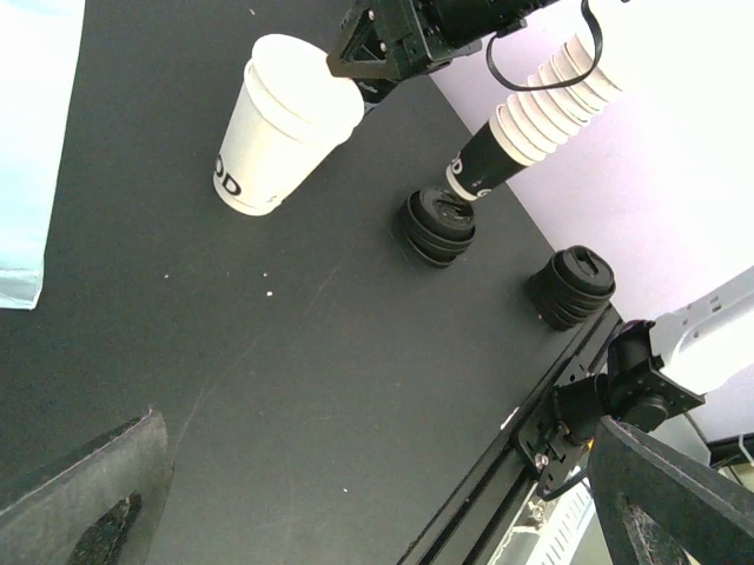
Is the cup at (x=297, y=112) on the left or right of the gripper as seen in the photo?
1. right
2. left
=> 2
Give the up/down error between the gripper's forward axis and the cup at (x=297, y=112), measured in the wrist camera view.
1. 4 cm down
2. 4 cm up
=> 2
Measured only along the gripper's pointing direction, how far away from the fingertips is the cup at (x=297, y=112)?
1. 11 cm
2. 27 cm
3. 17 cm
=> 2
